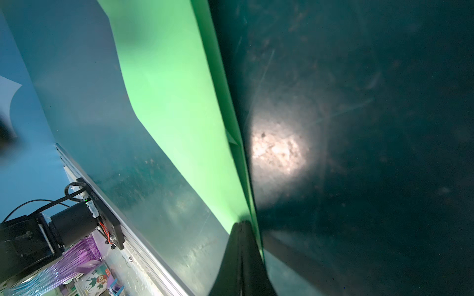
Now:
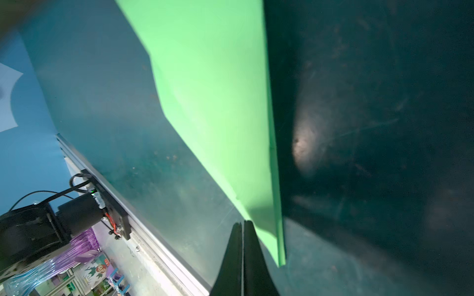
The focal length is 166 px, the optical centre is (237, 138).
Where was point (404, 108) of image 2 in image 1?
[378, 85]
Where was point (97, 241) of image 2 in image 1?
[98, 250]
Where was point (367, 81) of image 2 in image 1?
[332, 55]
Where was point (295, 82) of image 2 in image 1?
[254, 66]
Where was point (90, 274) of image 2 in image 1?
[91, 285]
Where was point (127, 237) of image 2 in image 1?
[121, 247]
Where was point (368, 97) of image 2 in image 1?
[335, 75]
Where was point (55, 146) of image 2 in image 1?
[55, 156]
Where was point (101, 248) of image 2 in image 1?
[102, 257]
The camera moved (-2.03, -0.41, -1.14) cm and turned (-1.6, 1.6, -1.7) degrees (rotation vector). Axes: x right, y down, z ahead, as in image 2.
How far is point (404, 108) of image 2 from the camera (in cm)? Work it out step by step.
Match in image 1: (378, 85)
Lens distortion: small
Without the rotation = (378, 85) rotated by (1.6, -1.6, 1.7) degrees = (373, 85)
Shift in x = 373 - 404 = -31 px
Pixels from centre = 373 - 237 = 136 px
Depth = (focal length * move right - pixels from centre * move ahead) / shift = (166 * (-2.03) - 136 * (-1.14)) / (-31) = (-336.98 - (-155.04)) / (-31) = -181.94 / (-31) = 5.9 cm
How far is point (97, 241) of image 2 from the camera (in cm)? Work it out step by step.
Match in image 1: (98, 250)
Lens distortion: small, but non-square pixels can throw off triangulation
Depth ~ 66.2 cm
